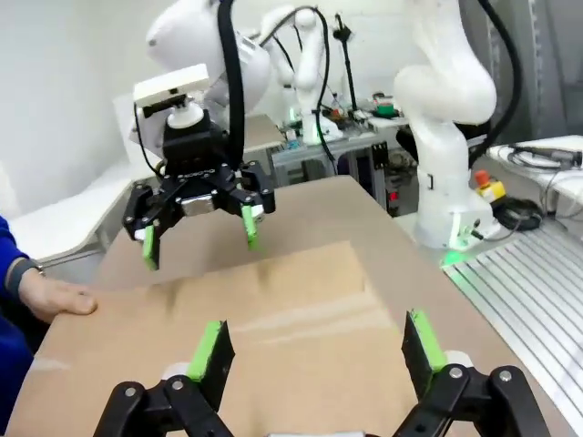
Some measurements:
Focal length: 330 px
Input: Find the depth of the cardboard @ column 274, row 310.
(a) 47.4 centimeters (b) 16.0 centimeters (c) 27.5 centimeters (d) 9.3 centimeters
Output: c
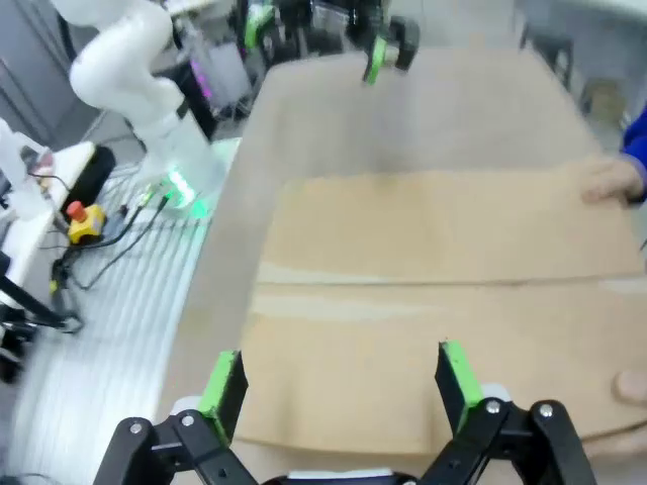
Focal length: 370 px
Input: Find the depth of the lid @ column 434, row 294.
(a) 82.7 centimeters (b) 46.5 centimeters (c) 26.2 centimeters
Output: c
